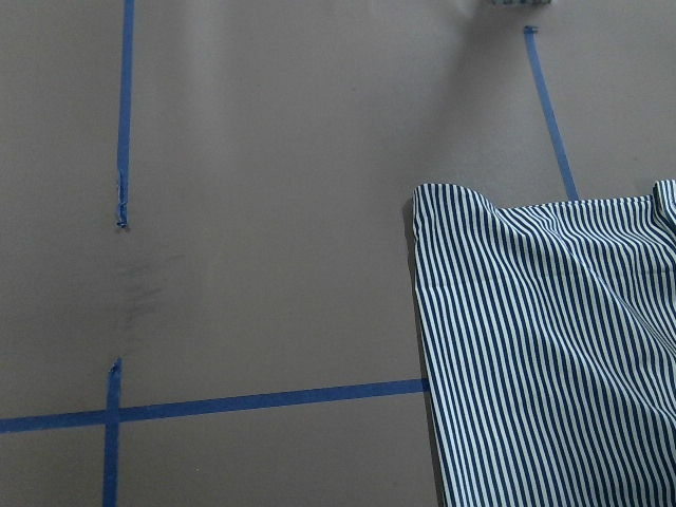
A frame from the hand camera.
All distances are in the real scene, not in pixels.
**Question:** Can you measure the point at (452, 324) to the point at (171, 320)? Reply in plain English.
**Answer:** The distance of the point at (452, 324) from the point at (171, 320) is about 0.225 m.

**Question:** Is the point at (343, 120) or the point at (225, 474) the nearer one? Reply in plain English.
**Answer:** The nearer to the camera, of the point at (343, 120) and the point at (225, 474), is the point at (225, 474).

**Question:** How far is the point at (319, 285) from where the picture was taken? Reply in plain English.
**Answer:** The estimated depth of the point at (319, 285) from the camera is 0.404 m.

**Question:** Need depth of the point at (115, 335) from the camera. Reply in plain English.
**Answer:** The point at (115, 335) lies at roughly 0.380 m from the camera.

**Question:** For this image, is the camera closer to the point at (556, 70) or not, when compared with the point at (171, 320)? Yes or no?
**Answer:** no

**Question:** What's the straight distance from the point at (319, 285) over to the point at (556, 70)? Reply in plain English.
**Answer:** The direct distance between the point at (319, 285) and the point at (556, 70) works out to 0.328 m.

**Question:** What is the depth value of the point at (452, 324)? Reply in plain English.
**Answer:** The distance between the lens and the point at (452, 324) is 0.401 m.

